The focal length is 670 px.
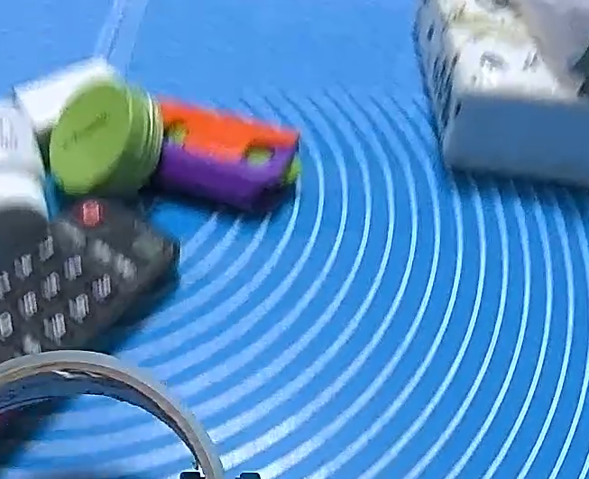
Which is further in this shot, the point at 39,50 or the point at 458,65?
the point at 39,50

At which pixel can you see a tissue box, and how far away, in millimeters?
[522, 83], 267 millimeters

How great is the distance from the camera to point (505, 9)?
0.301 m

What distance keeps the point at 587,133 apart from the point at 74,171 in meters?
0.217

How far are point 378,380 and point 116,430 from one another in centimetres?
8.8

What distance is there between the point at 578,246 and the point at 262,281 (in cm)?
14.0

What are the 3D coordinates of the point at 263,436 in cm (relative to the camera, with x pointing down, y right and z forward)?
(6.1, -0.9, 20.5)

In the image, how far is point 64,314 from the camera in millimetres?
210

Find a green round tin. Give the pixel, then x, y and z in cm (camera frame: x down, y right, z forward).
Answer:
(102, 136), at (-4.1, -7.2, 24.9)

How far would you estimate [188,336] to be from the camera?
22.8cm

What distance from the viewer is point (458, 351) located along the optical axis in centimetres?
23.3

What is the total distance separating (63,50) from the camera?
0.346 metres

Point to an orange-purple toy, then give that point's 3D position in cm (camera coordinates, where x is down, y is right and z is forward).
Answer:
[225, 149], at (-3.6, -2.7, 26.5)

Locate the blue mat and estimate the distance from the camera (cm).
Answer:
(451,335), 23.8 cm

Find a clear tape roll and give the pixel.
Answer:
[63,415]

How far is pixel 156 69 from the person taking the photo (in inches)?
13.18

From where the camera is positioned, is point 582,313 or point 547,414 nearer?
point 547,414

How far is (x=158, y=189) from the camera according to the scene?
0.275 m

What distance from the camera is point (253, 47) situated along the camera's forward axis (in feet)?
1.167

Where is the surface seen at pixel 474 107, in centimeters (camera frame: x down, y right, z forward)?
(-5.6, 7.6, 27.3)

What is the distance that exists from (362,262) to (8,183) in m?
0.135

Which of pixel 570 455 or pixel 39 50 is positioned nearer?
pixel 570 455
